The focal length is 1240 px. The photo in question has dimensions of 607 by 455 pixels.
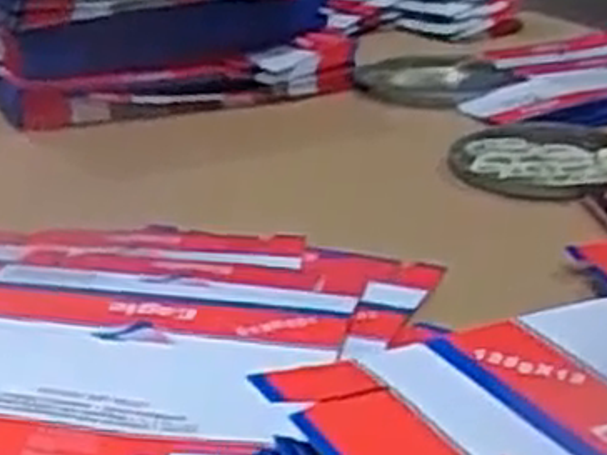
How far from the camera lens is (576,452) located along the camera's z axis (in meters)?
0.472

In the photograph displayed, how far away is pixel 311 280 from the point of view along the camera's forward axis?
81.5 cm

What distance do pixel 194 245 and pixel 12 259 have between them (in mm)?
126

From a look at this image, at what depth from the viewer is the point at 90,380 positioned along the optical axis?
0.672 meters

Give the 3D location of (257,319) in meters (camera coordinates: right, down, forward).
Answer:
(-0.027, 0.055, 0.740)

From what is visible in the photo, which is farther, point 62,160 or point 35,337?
point 62,160

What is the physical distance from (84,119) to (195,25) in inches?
6.05

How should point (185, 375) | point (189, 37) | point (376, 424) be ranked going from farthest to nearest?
point (189, 37)
point (185, 375)
point (376, 424)

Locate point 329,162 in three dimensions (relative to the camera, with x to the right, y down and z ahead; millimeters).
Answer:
(23, -58, 1102)

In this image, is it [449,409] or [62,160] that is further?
[62,160]

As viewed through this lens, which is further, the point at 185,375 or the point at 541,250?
the point at 541,250

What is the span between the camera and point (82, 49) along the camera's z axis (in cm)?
123.3

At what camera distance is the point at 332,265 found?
852mm

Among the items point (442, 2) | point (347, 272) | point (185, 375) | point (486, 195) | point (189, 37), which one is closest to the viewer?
point (185, 375)

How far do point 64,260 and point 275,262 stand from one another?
144 mm

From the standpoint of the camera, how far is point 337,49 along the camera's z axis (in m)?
1.285

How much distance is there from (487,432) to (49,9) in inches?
31.52

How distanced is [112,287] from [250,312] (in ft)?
0.318

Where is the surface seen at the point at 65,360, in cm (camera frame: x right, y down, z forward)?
(-13.2, 7.4, 69.1)

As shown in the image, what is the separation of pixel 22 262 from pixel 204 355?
0.205 m

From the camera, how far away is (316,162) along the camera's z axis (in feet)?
3.628

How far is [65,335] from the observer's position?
2.356 ft

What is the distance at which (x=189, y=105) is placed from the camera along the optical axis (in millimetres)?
1205
